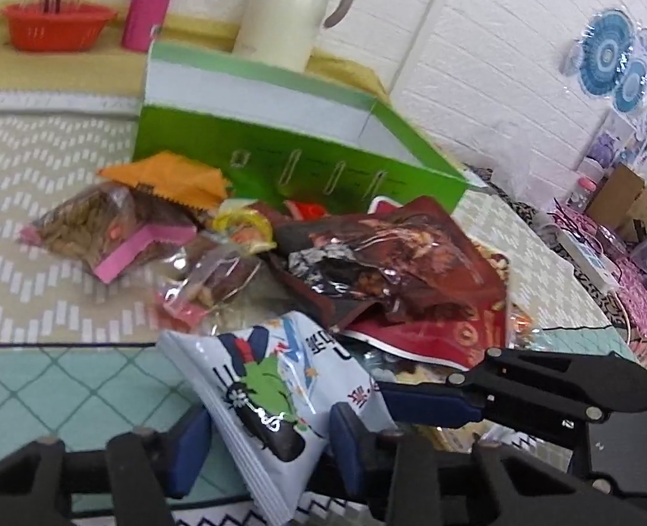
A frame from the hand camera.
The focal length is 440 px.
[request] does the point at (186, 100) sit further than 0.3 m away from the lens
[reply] Yes.
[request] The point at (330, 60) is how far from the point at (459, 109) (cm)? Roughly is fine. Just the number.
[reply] 39
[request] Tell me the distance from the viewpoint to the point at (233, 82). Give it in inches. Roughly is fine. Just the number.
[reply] 18
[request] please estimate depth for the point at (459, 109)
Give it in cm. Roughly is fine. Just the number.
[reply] 102
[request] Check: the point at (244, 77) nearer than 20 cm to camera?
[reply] No.
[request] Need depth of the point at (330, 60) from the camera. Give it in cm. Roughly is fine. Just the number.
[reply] 81
